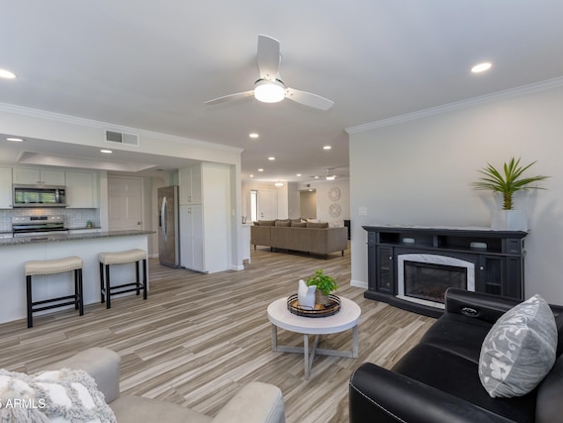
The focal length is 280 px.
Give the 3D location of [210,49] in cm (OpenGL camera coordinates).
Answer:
(-55, 127, -219)

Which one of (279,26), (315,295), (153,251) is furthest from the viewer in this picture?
(153,251)

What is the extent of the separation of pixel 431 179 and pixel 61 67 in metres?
4.14

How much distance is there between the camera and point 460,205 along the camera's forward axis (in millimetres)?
3369

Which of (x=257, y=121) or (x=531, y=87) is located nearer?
(x=531, y=87)

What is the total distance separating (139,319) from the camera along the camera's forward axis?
3316 mm

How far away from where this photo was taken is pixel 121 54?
2.29 meters

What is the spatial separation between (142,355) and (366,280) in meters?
3.06

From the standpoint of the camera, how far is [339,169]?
29.3 ft

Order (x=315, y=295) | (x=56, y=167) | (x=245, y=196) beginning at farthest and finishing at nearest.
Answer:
(x=245, y=196) → (x=56, y=167) → (x=315, y=295)

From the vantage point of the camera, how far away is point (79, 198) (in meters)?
6.07

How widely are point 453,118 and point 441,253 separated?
5.56 feet

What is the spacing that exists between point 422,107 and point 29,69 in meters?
4.11

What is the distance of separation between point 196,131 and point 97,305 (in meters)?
2.85

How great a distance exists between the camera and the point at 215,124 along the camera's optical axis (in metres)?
4.05

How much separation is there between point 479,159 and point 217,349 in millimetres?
3560

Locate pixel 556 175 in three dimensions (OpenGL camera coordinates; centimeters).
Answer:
(286, 37, -277)

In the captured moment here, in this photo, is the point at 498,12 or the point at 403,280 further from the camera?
the point at 403,280

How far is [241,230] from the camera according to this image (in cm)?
600

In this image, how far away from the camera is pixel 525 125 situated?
2.93 m

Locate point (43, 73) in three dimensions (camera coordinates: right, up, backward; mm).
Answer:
(-2135, 1235, -2563)

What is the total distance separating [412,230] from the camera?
10.8ft

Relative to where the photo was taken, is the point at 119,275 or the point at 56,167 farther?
the point at 56,167
